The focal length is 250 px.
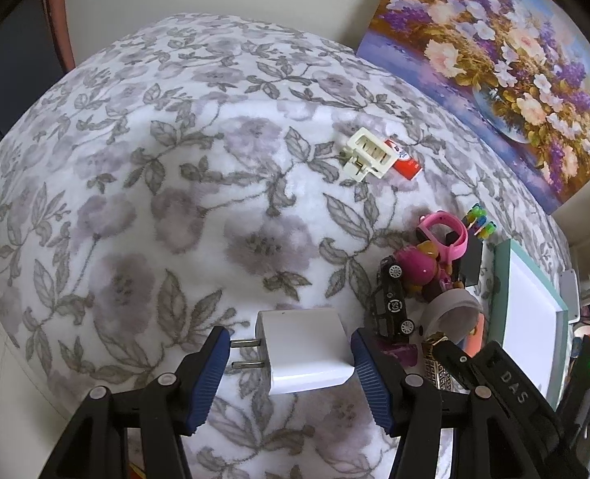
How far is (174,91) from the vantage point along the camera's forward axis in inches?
9.97

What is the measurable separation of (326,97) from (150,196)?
0.826 ft

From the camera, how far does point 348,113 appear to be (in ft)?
0.892

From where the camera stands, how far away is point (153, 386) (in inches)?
2.36

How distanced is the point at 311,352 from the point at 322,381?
0.017 m

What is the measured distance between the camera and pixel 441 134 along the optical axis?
0.329m

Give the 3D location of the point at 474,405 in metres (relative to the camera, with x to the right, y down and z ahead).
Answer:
(0.058, 0.050, 0.050)

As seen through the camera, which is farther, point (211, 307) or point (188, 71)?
point (188, 71)

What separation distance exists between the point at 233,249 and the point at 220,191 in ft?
0.180

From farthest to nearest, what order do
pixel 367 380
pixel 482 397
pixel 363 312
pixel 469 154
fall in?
pixel 469 154 → pixel 363 312 → pixel 367 380 → pixel 482 397

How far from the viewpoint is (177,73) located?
10.69 inches

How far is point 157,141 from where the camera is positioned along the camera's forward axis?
0.714 ft

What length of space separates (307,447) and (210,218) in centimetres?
20.1

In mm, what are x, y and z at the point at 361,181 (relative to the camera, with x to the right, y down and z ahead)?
(69, -61, 247)

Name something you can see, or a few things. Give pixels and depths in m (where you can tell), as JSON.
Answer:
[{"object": "flower painting", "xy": [506, 80]}, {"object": "white charger", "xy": [303, 352], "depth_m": 0.100}, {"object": "black toy car", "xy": [390, 303], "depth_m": 0.174}]

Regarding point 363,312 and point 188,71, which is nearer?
point 363,312

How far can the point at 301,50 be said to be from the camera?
1.145ft

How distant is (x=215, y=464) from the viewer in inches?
4.76
